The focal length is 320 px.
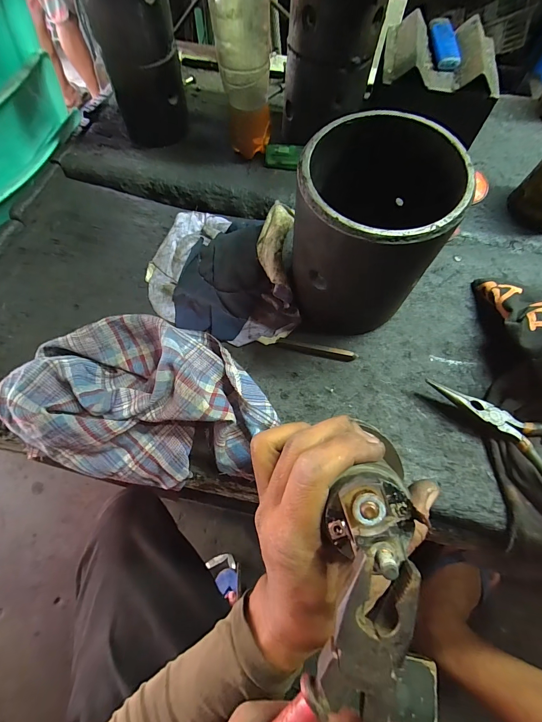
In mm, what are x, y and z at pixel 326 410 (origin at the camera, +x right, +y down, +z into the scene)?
(48, 43, 274)

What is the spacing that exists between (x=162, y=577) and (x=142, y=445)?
255 mm

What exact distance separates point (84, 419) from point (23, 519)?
1.069 meters

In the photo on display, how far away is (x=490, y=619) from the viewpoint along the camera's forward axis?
34.89 inches

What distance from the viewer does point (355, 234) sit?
18.7 cm

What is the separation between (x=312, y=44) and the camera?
0.993ft

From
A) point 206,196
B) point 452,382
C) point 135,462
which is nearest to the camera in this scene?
point 135,462

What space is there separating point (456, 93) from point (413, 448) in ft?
1.189

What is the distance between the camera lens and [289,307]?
303 millimetres

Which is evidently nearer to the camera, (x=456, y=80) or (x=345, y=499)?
(x=345, y=499)

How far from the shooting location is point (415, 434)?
0.267 meters

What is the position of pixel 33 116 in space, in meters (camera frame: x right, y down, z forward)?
(-0.294, -0.303, 0.396)

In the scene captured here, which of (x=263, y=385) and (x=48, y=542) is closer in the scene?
(x=263, y=385)

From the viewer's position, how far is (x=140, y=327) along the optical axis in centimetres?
26.2

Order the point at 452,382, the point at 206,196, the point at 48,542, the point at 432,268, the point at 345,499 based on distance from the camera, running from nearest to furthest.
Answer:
the point at 345,499 < the point at 452,382 < the point at 432,268 < the point at 206,196 < the point at 48,542

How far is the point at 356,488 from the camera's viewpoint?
0.154 metres

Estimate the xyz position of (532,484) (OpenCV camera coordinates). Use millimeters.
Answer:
(190, 89, 232)

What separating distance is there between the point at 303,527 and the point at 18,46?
57.6 cm

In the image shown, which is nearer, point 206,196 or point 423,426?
point 423,426

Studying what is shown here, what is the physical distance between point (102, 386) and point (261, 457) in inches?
5.91

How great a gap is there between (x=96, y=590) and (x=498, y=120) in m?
0.815

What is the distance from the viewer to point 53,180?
367 millimetres

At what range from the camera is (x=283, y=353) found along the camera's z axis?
0.297 metres
